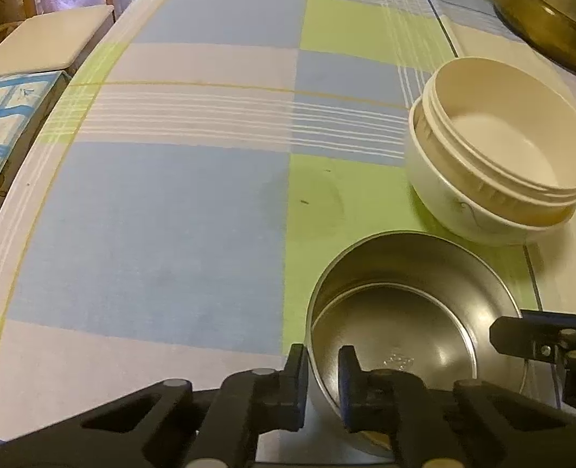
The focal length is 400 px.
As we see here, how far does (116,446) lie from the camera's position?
0.063 m

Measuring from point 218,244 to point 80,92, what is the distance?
0.219 metres

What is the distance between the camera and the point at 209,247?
0.247 meters

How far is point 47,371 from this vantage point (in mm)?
194

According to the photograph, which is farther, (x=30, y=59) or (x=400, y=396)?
(x=30, y=59)

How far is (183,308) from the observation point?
224 mm

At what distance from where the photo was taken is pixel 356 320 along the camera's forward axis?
0.209 meters

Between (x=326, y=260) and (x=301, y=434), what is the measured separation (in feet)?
0.346

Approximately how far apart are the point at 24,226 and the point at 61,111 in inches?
4.80

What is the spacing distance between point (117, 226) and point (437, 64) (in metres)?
0.355

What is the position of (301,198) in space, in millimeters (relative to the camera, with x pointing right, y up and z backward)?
(9, 24, -273)

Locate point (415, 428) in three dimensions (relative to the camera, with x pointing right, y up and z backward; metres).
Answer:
(0.025, -0.039, -0.071)

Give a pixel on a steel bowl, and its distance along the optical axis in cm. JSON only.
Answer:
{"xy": [412, 324], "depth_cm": 21.0}

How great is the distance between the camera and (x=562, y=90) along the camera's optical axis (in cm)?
40.5

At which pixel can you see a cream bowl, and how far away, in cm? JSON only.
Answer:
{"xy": [510, 140], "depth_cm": 26.7}

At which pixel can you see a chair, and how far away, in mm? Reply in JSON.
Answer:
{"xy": [49, 20], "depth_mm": 1071}

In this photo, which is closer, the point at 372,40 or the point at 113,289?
the point at 113,289

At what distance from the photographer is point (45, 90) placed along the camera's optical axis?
30.19 inches

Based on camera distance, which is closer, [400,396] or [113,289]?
[400,396]

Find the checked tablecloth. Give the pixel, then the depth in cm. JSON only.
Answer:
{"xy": [173, 216], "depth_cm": 25.8}

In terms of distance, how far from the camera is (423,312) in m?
0.211

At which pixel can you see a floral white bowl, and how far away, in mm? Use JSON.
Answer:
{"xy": [477, 221], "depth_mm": 207}
